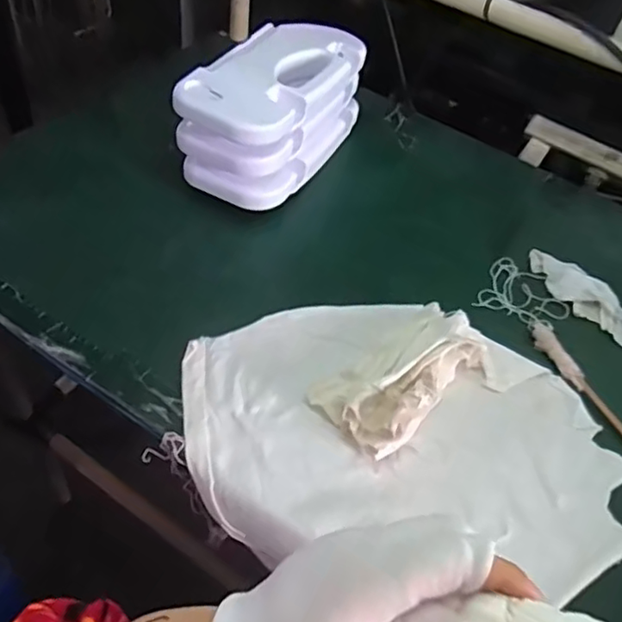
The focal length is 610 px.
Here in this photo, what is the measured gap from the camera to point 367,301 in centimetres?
62.8

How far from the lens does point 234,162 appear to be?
64.5 centimetres

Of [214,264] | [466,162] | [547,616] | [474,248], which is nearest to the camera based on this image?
[547,616]

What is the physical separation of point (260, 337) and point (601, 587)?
0.345m

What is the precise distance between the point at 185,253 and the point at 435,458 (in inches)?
12.39

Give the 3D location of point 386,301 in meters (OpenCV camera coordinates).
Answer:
(0.078, -0.009, 0.631)

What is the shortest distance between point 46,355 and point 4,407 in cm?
46.1

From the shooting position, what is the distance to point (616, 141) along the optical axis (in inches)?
47.14

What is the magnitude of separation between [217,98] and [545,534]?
507 millimetres

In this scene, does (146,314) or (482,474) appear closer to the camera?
(482,474)

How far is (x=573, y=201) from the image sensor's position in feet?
2.520

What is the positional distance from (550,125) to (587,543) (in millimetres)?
615

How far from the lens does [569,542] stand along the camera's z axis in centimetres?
48.0

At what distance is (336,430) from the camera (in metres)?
0.521

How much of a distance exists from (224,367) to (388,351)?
0.510ft

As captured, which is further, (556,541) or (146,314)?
(146,314)

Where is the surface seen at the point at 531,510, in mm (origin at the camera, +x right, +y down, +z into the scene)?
(180, 162, 495)

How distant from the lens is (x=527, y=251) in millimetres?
703

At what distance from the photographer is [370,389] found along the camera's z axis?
1.726 feet

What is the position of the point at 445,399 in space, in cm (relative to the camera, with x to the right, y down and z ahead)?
(12.3, 8.1, 55.6)

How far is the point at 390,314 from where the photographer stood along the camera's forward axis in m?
0.612

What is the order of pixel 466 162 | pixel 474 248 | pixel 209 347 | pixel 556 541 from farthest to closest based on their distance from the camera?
pixel 466 162, pixel 474 248, pixel 209 347, pixel 556 541

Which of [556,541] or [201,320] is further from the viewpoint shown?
[201,320]
